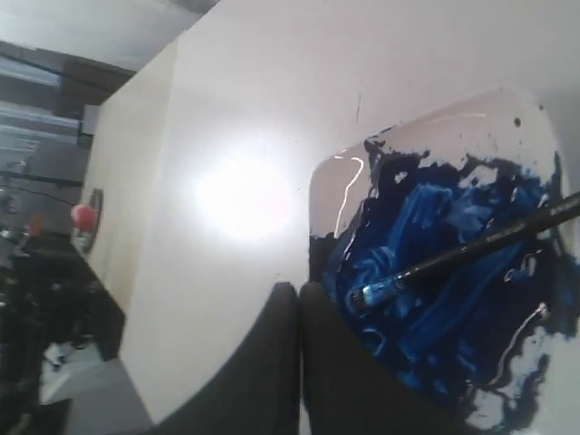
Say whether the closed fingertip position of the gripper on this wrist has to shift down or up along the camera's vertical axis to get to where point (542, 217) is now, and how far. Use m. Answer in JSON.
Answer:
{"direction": "up", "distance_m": 0.023}

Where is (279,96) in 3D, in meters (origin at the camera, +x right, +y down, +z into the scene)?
(-0.012, -0.129, 0.571)

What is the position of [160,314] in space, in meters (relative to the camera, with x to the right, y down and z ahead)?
(-0.244, 0.223, 0.851)

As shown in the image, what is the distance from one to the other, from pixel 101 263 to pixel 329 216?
4.065 feet

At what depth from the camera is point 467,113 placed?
30.7 centimetres

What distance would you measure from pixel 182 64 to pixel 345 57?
2.110 ft

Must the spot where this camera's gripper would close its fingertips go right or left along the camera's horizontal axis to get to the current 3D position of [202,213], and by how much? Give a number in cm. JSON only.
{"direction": "left", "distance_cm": 14.7}

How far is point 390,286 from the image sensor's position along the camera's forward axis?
13.61 inches

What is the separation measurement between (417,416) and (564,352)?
22.1cm

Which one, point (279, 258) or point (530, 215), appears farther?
point (279, 258)

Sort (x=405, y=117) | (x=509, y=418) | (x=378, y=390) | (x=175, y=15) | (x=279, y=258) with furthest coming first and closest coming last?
1. (x=175, y=15)
2. (x=279, y=258)
3. (x=405, y=117)
4. (x=509, y=418)
5. (x=378, y=390)

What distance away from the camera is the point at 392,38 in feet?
1.297

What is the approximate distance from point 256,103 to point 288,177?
15.8cm

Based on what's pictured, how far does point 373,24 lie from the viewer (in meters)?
0.422

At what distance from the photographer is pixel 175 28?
1210 mm

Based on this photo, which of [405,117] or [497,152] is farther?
[405,117]

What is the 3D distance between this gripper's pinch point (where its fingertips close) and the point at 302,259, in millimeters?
352

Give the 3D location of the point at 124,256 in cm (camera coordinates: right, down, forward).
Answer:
(-43.9, 15.8, 119.8)

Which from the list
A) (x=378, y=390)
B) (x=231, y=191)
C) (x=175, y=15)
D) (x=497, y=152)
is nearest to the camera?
(x=378, y=390)

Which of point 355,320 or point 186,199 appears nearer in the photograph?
point 355,320

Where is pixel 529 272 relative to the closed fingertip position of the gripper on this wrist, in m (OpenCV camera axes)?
(0.135, 0.009, 0.136)

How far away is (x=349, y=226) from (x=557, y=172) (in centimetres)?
18.6

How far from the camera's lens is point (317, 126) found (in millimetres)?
483

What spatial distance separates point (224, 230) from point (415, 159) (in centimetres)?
37.9

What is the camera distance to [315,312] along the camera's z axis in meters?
0.098

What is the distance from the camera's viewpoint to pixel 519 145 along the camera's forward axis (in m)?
0.268

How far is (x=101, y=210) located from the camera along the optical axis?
162.4cm
